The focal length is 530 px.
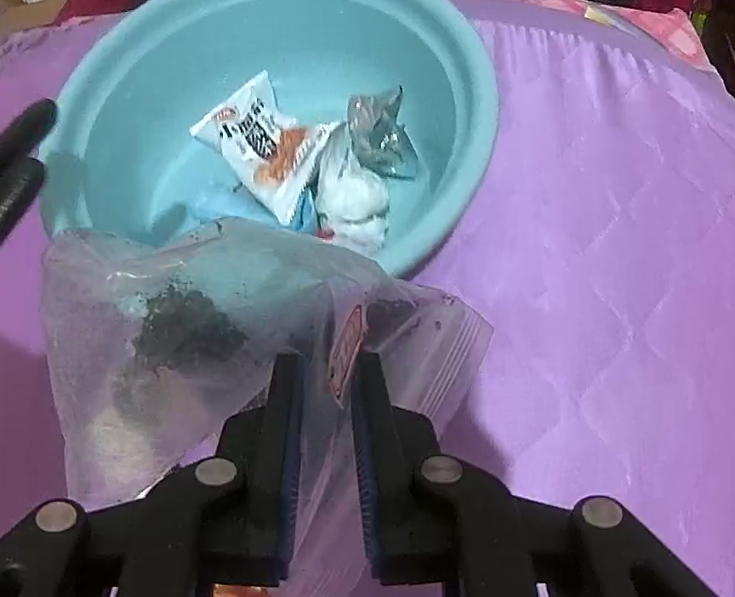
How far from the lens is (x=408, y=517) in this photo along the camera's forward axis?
0.076 metres

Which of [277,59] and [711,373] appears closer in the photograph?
[711,373]

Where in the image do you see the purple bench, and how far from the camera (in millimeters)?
[635,258], 304 millimeters

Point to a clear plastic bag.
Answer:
[164, 324]

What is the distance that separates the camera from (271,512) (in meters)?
0.076

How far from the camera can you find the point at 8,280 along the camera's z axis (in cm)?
33.5

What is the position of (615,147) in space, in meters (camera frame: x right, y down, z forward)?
(0.180, -0.102, 0.334)

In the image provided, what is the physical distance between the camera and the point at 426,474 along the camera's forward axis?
0.265 feet

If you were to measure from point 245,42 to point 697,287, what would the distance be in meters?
0.360

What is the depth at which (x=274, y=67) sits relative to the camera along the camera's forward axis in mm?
361

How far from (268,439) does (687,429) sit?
276 mm

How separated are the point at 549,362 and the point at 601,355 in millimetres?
33

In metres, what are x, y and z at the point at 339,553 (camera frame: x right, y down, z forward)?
(-0.008, 0.080, 0.151)

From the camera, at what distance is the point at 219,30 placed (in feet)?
1.094

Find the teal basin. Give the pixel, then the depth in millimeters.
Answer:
(133, 120), 325 millimeters

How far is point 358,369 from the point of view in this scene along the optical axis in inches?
4.55

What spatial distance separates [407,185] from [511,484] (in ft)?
0.637

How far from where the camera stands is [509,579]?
0.196 ft

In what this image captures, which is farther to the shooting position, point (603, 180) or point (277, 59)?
point (277, 59)

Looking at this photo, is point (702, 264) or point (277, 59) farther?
point (277, 59)
